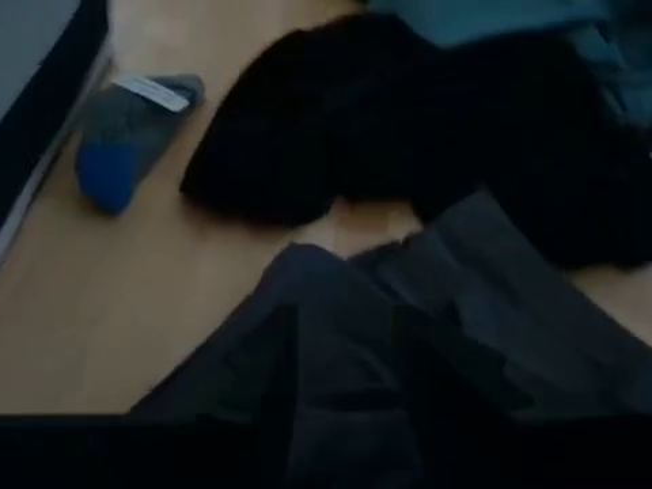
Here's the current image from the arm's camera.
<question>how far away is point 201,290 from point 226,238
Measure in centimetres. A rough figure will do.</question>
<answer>That's roughly 4 cm.</answer>
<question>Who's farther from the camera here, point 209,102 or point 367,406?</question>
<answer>The farther one is point 209,102.</answer>
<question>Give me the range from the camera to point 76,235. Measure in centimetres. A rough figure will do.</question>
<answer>It's about 28 cm away.</answer>
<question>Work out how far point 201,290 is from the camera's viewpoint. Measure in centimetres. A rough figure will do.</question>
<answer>It's roughly 28 cm from the lens.</answer>
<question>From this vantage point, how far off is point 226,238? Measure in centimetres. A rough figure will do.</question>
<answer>Depth: 30 cm.</answer>
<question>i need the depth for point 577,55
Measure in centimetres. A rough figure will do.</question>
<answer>Looks like 38 cm.</answer>
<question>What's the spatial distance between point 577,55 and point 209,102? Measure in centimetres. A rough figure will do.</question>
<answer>It's about 32 cm.</answer>
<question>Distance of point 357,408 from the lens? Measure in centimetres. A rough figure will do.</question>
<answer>It's roughly 21 cm from the lens.</answer>
